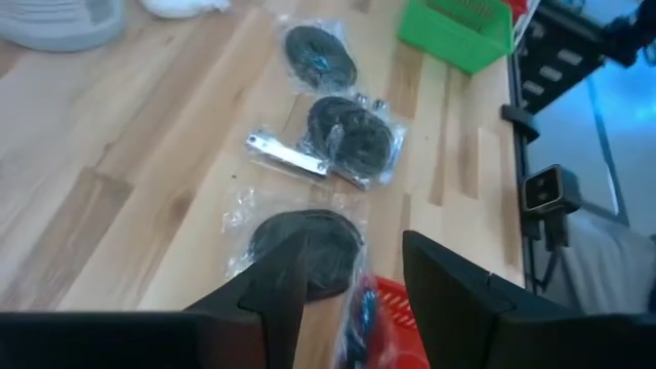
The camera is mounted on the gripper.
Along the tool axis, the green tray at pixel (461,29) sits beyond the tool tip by 35.8 cm.
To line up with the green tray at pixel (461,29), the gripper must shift right.
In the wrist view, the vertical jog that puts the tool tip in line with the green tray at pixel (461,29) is 10.1 cm up.
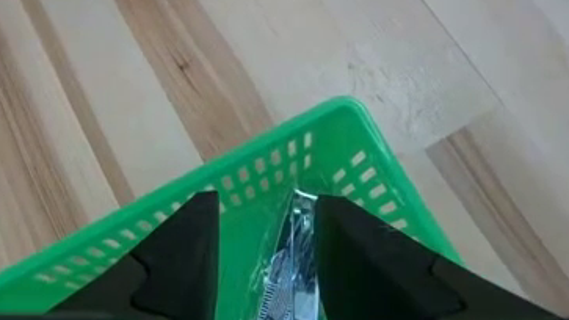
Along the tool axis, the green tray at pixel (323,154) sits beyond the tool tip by 9.6 cm.
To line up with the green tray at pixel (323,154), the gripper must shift right.
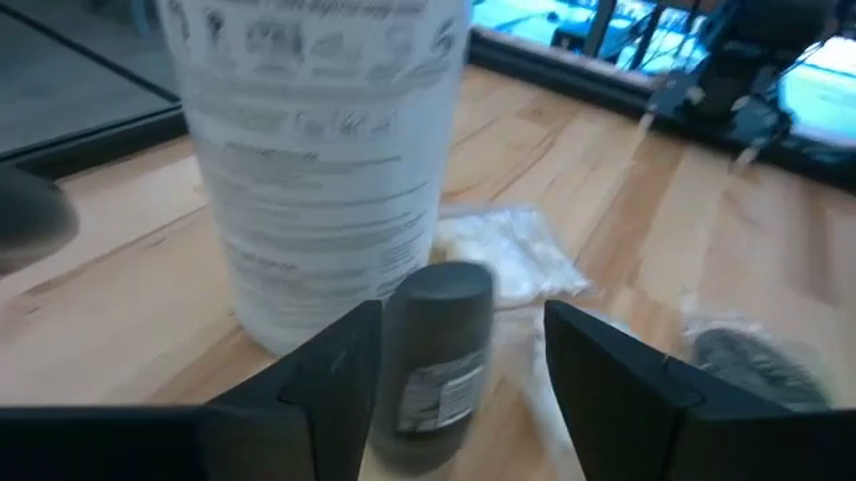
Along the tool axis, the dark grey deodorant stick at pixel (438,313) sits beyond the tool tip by 0.6 cm.
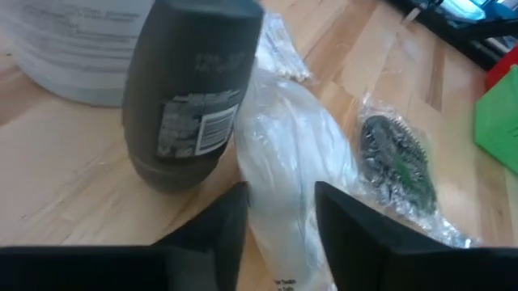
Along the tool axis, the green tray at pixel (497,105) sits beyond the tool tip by 20.0 cm.
